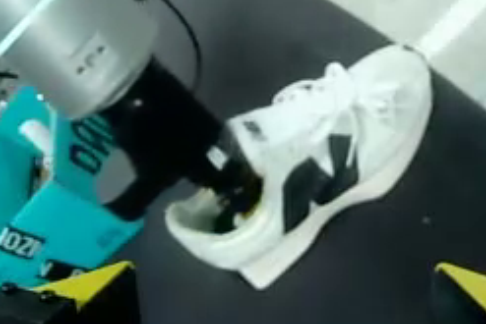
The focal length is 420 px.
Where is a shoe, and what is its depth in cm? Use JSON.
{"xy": [335, 140], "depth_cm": 36.5}
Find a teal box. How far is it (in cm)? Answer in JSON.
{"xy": [30, 238], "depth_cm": 46.3}
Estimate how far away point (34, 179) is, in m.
0.78
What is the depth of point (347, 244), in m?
0.38
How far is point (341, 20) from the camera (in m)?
0.56
